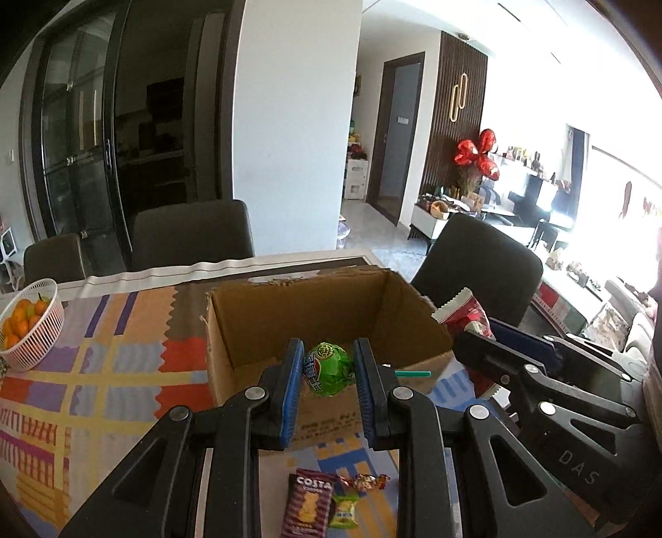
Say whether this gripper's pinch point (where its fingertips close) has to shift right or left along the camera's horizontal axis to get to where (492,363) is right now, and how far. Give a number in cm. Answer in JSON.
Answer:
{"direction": "right", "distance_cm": 7.7}

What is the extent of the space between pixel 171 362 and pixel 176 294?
18.8 centimetres

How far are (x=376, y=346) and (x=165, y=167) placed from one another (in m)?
3.287

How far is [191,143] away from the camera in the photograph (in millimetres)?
1165

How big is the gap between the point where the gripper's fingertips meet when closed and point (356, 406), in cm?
11.7

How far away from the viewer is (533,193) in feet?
8.233

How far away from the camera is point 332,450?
0.264m

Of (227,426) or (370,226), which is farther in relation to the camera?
(370,226)

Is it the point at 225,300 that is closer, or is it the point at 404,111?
the point at 225,300

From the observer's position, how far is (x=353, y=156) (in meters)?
3.296

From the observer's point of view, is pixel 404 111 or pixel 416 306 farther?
pixel 404 111

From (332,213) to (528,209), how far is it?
3123mm

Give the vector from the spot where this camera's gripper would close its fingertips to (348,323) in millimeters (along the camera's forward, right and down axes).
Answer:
(231, 29, 26)

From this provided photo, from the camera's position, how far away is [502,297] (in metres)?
0.598

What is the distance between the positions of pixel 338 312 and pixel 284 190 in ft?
3.588

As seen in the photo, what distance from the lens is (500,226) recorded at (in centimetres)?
241.7

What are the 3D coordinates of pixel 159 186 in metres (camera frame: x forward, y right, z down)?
(2.537, -2.137, -1.205)

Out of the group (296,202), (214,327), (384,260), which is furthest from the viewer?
(384,260)

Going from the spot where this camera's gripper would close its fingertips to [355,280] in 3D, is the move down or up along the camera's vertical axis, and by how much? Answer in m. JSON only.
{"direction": "up", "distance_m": 0.036}

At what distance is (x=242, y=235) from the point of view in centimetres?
68.1

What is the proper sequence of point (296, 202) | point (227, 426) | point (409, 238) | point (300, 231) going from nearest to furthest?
point (227, 426)
point (296, 202)
point (300, 231)
point (409, 238)

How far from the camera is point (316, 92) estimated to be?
3.280ft

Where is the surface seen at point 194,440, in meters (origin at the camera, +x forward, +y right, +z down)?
(0.063, -0.044, 0.052)

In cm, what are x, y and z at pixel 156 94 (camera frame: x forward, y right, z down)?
(197.1, -214.7, -234.3)

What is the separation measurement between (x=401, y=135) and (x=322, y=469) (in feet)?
11.618

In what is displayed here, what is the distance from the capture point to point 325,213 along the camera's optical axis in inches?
55.99

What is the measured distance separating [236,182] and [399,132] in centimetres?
267.7
